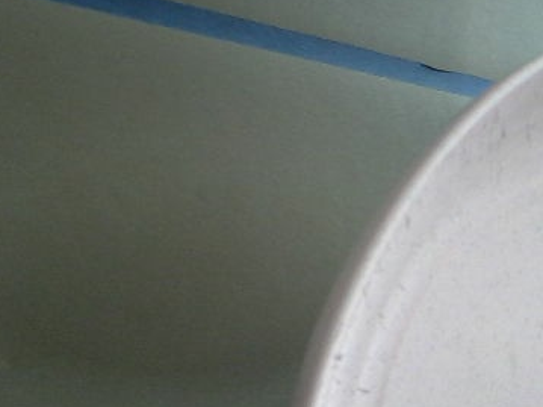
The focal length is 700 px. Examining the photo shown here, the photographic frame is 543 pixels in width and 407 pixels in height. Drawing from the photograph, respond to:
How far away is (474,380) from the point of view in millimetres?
208

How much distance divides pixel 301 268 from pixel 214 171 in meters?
0.06

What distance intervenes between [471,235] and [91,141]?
13.3 cm

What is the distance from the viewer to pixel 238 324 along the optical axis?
288 millimetres

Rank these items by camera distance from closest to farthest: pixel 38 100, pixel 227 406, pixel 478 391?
pixel 478 391 < pixel 38 100 < pixel 227 406

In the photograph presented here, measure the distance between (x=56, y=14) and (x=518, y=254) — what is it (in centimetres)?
17.2

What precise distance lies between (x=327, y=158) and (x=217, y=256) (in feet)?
0.20

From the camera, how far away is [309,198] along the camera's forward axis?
29.3cm

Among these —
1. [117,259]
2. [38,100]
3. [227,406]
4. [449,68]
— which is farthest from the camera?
[449,68]

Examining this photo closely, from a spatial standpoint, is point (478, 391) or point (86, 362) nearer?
point (478, 391)

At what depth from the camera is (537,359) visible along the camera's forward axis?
215mm

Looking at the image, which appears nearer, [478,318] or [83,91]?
[478,318]

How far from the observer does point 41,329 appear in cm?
25.3

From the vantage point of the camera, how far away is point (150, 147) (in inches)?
10.21

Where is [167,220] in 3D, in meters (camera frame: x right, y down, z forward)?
(-0.040, 0.006, 0.267)

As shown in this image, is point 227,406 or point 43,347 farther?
point 227,406

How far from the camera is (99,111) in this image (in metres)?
0.25

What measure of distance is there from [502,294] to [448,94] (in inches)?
4.95

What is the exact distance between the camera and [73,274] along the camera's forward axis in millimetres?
254

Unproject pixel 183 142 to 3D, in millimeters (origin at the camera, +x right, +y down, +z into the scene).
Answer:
(-33, -23, 265)

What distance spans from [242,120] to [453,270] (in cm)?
10.1

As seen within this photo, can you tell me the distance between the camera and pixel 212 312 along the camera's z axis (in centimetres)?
28.2

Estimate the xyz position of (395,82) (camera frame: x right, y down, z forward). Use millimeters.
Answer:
(54, -52, 305)
